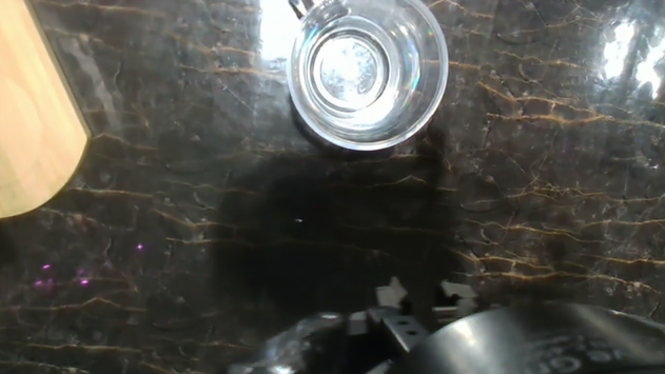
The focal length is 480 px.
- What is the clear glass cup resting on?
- the dark veined surface
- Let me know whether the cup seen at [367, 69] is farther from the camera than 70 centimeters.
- no
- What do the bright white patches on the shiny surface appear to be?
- reflections of light
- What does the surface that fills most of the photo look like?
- It is a glossy, dark, marble-like surface with brownish-gold veins.
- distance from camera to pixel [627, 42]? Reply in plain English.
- 40.2 centimeters, roughly.
